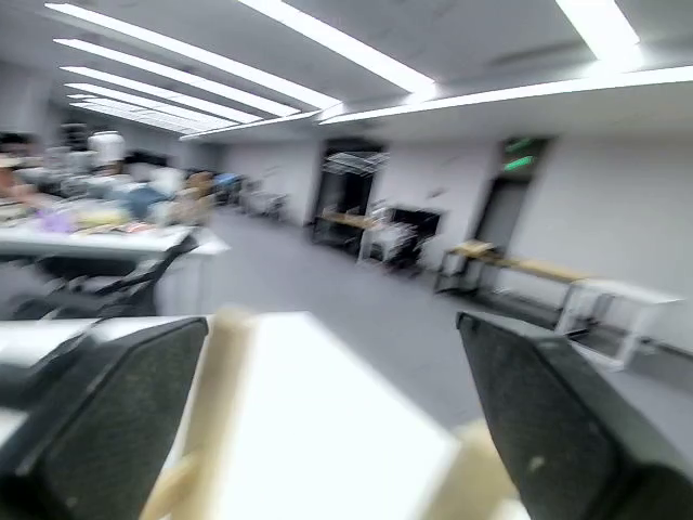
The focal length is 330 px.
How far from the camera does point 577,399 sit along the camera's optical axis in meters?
0.056

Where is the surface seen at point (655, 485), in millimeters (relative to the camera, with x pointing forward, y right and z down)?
(45, 44, 28)

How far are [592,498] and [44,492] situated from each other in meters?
0.083

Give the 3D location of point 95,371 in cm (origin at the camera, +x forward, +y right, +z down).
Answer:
(6.0, -4.5, 1.6)

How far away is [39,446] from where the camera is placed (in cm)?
4.7

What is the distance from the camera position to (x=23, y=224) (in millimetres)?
1249

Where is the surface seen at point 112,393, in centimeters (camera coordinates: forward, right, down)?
(6.0, -4.2, 1.9)

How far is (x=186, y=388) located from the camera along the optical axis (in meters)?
0.087

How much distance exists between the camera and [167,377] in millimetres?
77

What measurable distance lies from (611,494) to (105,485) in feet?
0.271

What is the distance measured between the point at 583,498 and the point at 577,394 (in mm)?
16

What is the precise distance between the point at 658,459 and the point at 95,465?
0.287 ft

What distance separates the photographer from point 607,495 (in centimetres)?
4.9

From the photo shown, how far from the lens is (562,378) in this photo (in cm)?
5.9

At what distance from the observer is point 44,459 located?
0.153 ft

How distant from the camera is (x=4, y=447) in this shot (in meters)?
0.047

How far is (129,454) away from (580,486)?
0.081 metres
